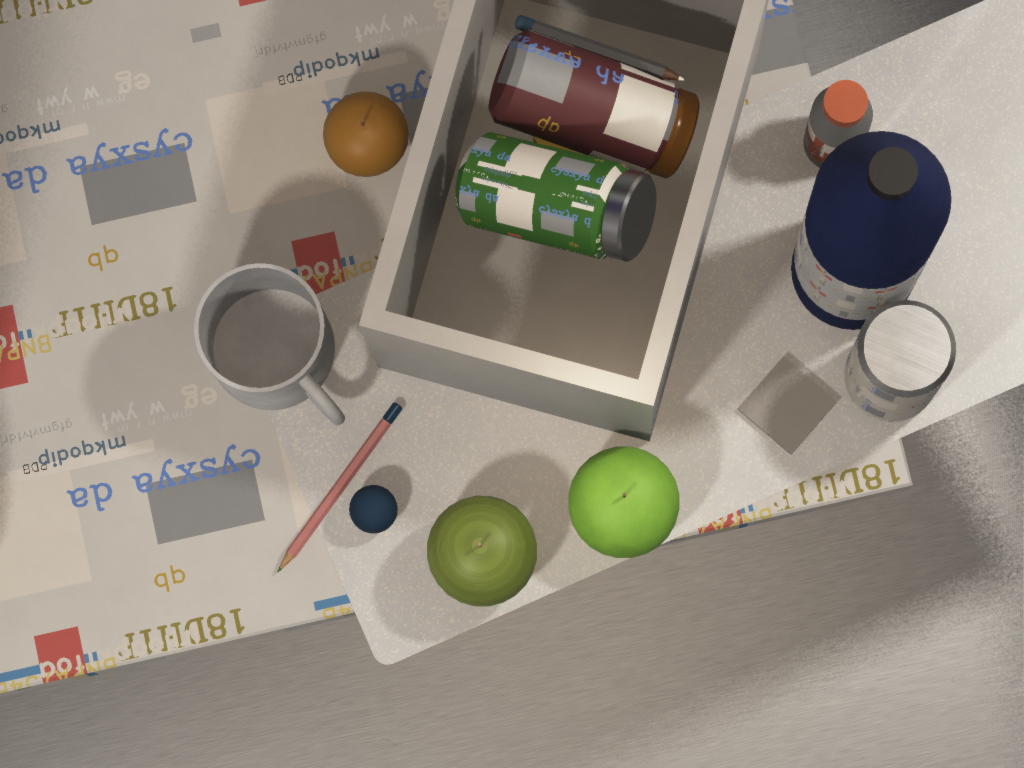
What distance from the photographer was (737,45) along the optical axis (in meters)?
2.035

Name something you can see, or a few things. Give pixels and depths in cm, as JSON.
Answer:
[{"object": "pencil", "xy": [598, 48], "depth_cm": 208.1}, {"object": "bottle", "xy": [836, 119], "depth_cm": 207.8}]

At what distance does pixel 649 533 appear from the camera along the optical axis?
2.097m

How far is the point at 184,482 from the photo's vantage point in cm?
217.3

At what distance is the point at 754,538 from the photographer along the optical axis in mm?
2844

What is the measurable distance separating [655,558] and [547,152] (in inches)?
34.63

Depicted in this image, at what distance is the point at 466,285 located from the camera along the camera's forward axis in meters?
2.186

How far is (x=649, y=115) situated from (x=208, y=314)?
1.115 feet

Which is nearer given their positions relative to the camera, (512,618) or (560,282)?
(560,282)

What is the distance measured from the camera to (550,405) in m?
2.129

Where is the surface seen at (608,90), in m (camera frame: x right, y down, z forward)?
(0.064, -0.196, 2.051)

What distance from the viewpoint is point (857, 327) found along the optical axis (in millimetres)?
2166

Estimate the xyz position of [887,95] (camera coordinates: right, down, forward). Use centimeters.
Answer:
(26.9, -20.7, 220.1)

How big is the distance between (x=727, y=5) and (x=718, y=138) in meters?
0.115

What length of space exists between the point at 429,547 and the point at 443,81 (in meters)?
0.322

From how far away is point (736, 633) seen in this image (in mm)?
2831

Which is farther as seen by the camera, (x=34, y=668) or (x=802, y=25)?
(x=802, y=25)
